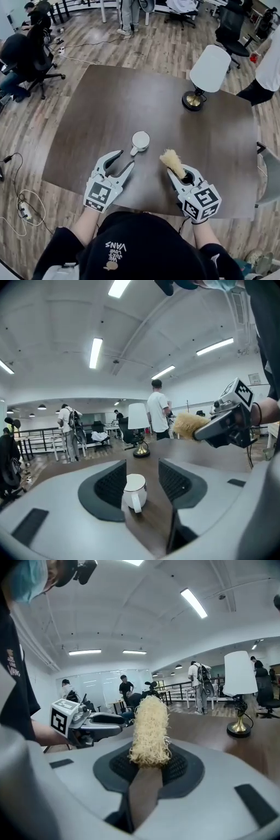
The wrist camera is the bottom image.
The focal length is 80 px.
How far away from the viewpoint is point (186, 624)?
2492 mm

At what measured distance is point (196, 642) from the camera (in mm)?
2552

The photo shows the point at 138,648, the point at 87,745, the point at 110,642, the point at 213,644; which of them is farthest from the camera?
the point at 138,648

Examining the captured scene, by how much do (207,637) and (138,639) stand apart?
10.821 ft

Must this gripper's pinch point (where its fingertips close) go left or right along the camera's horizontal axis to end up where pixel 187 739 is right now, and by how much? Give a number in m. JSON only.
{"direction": "right", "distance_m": 0.232}

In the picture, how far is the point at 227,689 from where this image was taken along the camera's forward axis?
24.5cm

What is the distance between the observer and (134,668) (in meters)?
4.901

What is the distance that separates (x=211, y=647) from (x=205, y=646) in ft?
0.752

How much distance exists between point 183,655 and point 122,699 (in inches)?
144.31

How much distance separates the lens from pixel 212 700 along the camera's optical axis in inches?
77.19

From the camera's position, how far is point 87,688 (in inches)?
147.38

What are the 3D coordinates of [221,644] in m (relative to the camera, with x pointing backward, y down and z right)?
(-1.760, -2.073, 2.901)

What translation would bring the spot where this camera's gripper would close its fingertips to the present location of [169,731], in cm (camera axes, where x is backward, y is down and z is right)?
(-38.2, 16.0, 17.4)

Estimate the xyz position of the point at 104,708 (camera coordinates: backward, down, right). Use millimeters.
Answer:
(-4072, 400, -1809)

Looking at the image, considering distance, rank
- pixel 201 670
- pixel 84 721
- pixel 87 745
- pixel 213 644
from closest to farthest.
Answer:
pixel 87 745 → pixel 84 721 → pixel 201 670 → pixel 213 644

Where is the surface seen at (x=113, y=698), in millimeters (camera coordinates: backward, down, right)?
(-4305, -96, -1425)

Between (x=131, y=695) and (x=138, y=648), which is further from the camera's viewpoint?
(x=138, y=648)

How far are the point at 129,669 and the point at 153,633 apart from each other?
93.81 inches

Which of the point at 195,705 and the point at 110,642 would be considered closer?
the point at 195,705

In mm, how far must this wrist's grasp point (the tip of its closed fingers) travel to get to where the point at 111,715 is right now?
203

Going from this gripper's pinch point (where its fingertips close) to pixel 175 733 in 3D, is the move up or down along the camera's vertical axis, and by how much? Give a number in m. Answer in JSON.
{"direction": "down", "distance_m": 0.158}

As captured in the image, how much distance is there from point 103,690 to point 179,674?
4.491 metres

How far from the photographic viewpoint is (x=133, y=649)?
15.020 ft

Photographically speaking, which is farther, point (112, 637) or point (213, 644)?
point (112, 637)

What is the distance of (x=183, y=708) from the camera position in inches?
106.82

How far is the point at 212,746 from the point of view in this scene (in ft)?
0.824

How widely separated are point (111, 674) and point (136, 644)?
2.197m
